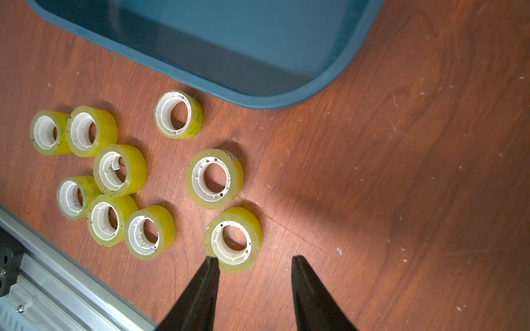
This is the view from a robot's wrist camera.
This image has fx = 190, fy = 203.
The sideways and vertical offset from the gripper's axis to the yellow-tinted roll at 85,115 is 6.9 in left and 1.8 in up.
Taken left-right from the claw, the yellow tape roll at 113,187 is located 5.7 in left.
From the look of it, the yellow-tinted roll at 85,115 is 7.4 in from the camera.
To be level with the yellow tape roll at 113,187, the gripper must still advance 3.5 in.
